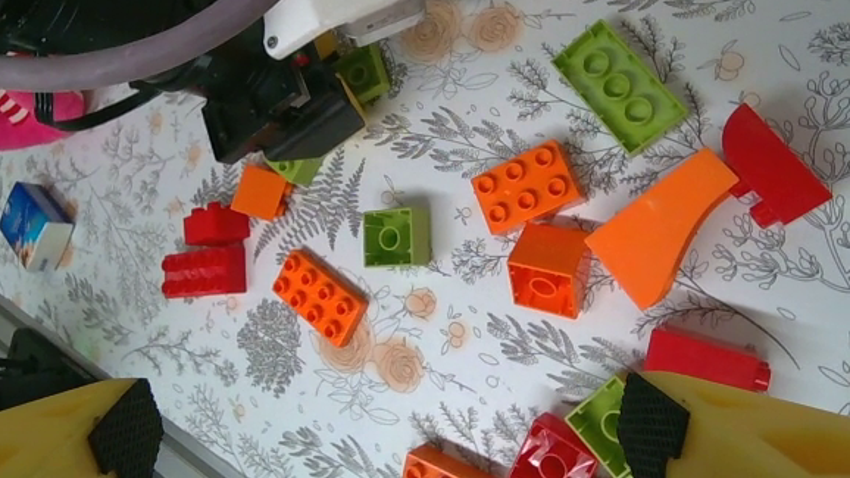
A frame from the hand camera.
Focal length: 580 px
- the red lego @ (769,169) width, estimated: 2.7 centimetres
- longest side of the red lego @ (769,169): 4.2 centimetres
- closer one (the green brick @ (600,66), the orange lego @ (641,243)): The orange lego
